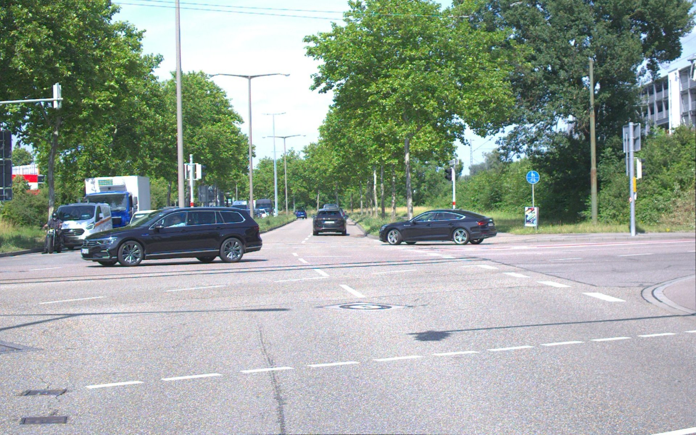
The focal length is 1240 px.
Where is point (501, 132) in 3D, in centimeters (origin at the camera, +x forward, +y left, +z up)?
(5812, -731, 377)

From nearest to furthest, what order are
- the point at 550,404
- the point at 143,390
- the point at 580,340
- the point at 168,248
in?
the point at 550,404
the point at 143,390
the point at 580,340
the point at 168,248

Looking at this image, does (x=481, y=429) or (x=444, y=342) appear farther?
(x=444, y=342)

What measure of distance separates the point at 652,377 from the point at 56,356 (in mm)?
5516

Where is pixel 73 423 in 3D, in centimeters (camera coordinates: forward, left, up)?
(846, 186, -142)

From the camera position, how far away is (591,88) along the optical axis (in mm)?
63224

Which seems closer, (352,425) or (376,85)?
(352,425)

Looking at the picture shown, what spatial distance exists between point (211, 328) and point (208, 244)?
17.8 metres

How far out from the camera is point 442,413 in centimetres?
865

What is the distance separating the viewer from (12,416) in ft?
28.5

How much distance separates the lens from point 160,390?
31.6ft

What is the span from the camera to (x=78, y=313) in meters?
16.5

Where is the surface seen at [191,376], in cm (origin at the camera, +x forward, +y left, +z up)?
(1044, 130, -136)

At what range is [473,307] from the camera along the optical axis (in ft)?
55.3

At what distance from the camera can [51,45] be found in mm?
46397

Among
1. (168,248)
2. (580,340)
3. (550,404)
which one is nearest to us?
(550,404)

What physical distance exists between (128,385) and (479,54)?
52735 millimetres

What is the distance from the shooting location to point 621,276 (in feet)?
78.6

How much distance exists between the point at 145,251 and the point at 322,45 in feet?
96.2

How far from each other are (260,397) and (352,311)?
704cm

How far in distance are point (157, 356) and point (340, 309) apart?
515 cm

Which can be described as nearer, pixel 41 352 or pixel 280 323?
pixel 41 352

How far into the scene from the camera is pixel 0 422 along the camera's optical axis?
27.8ft
